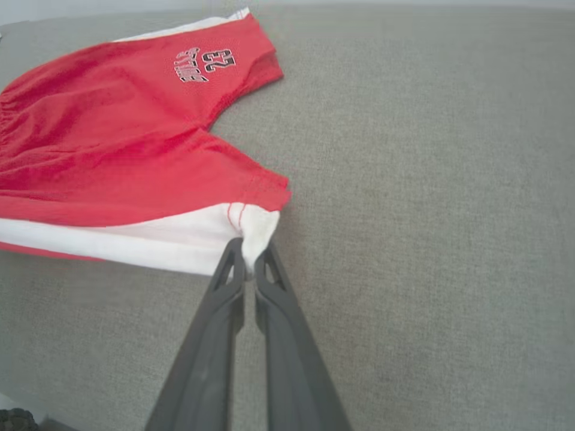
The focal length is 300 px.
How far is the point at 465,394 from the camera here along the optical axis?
0.169m

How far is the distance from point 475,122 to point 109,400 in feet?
1.154

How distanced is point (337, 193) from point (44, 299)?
0.253 meters

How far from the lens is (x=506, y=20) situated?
1.103ft

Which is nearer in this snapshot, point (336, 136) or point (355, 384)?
point (355, 384)

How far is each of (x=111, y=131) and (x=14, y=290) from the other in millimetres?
166

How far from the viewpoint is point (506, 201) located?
220mm

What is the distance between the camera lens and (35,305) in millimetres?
212

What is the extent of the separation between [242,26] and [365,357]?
0.350 m

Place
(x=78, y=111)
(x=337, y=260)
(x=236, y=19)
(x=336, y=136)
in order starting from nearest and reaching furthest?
(x=337, y=260) → (x=336, y=136) → (x=78, y=111) → (x=236, y=19)

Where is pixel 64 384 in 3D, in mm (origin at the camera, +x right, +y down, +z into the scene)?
(-162, 122, 185)

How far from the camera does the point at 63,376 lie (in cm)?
18.7

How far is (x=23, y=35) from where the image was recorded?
0.416 meters

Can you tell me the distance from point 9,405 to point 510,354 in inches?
13.53

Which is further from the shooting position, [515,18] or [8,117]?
[515,18]

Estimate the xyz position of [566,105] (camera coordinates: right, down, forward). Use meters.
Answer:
(0.237, -0.094, 0.264)

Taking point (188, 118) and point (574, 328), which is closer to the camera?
point (574, 328)

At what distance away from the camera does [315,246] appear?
21.2cm

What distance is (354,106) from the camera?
0.271 m

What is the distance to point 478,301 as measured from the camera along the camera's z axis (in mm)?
190

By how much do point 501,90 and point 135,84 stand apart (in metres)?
0.347

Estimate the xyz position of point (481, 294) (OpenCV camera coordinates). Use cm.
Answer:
(12.4, 5.1, 19.2)

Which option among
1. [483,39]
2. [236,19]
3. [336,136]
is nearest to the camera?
[336,136]
